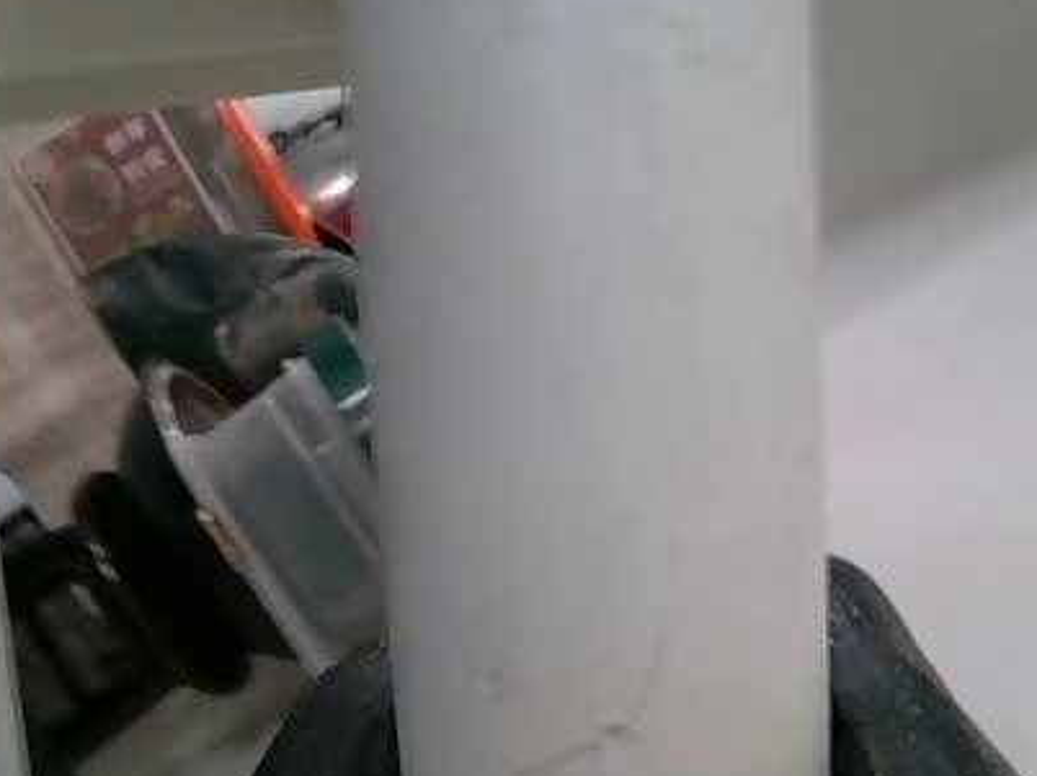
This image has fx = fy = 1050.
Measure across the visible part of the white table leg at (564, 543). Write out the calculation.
Actual size ≈ 2.7 cm
Edges: (388, 548), (824, 538)
Size in the image = √((824 - 388)² + (548 - 538)²) = 436 px
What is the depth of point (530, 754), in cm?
6.1
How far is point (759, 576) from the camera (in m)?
0.061
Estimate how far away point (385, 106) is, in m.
0.063
